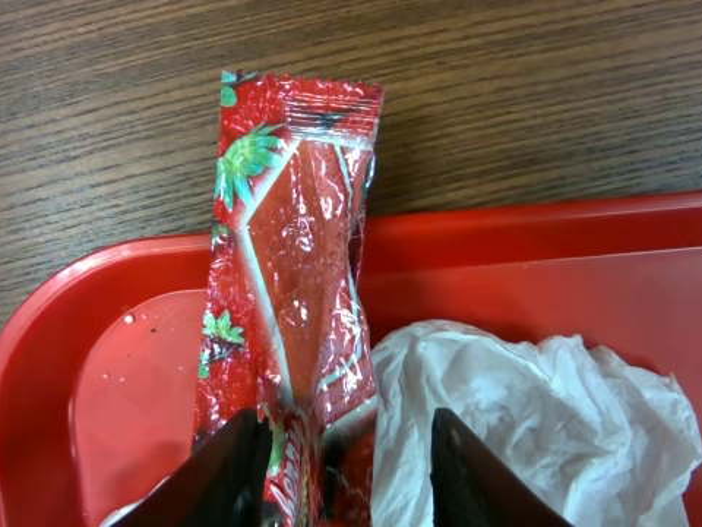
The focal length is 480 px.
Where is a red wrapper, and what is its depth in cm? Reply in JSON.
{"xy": [285, 365], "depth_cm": 8.4}
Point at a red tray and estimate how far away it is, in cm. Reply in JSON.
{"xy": [669, 275], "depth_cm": 12.3}
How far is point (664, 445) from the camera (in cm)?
10.5
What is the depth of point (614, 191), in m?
0.12
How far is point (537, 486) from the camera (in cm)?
10.8
